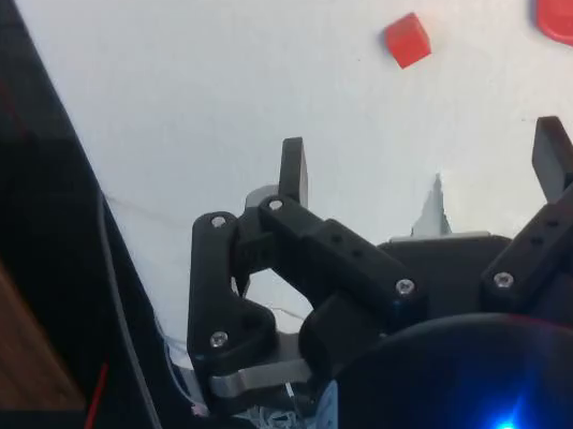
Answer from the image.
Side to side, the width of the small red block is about 36 mm.
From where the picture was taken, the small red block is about 556 mm away.
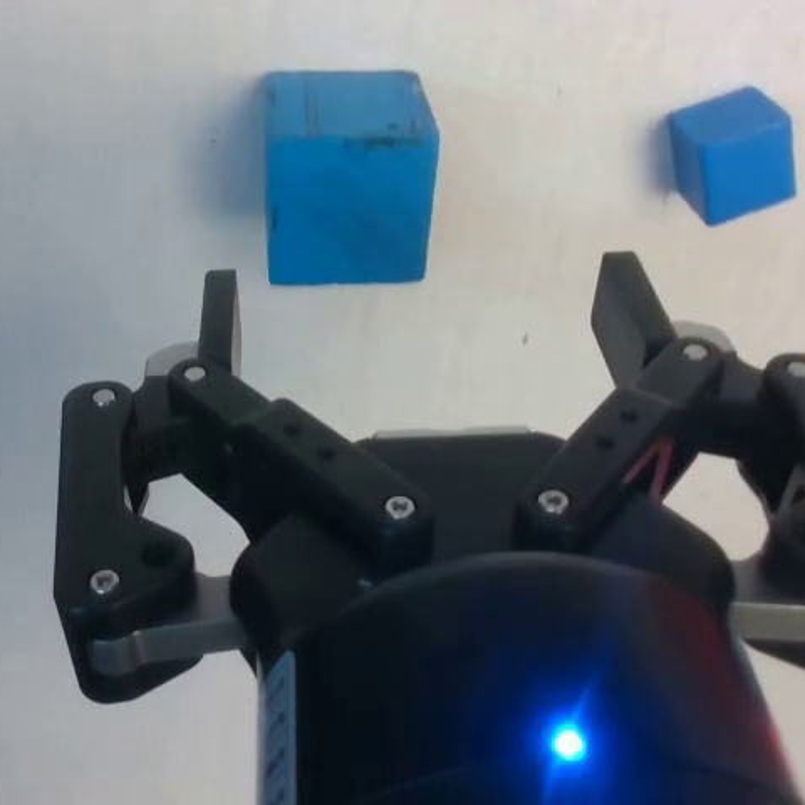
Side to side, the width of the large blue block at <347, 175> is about 50 mm.
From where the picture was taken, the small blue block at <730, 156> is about 326 mm away.
